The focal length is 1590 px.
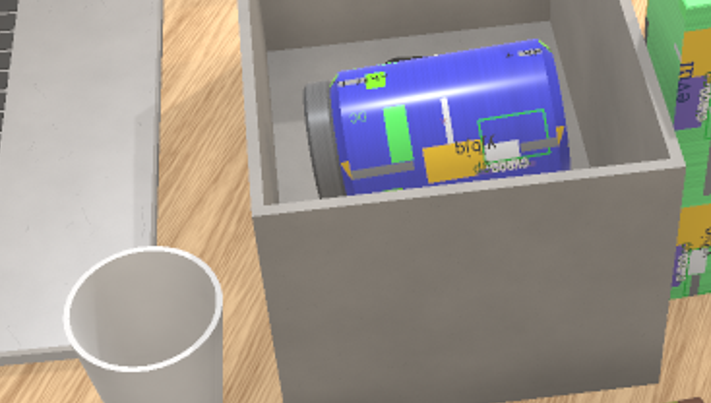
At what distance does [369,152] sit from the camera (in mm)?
836

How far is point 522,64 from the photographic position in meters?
0.84

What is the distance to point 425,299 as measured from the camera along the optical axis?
2.545 feet

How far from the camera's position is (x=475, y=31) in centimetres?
104.1

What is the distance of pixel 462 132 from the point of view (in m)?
0.83

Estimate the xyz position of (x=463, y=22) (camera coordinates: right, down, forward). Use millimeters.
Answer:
(71, -118, 1038)

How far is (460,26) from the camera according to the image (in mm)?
1040

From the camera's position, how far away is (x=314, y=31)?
1032 millimetres

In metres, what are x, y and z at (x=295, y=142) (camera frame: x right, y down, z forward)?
(-0.037, -0.037, 0.983)

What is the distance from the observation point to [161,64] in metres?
1.04

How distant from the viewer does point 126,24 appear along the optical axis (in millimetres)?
1054
